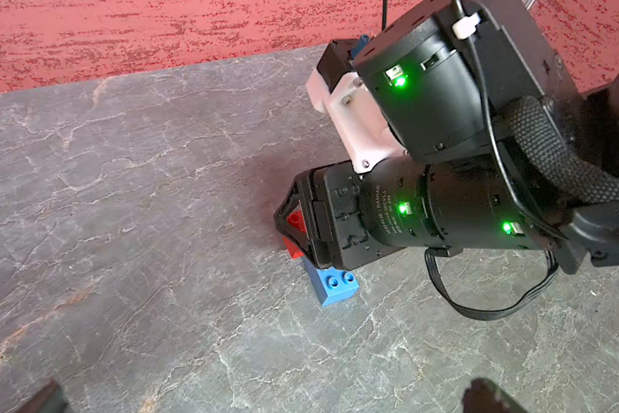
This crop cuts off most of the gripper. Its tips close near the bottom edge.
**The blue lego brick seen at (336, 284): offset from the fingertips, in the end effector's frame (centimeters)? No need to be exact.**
right 6 cm, down 15 cm, forward 20 cm

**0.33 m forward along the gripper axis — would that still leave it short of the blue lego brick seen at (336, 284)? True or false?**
false

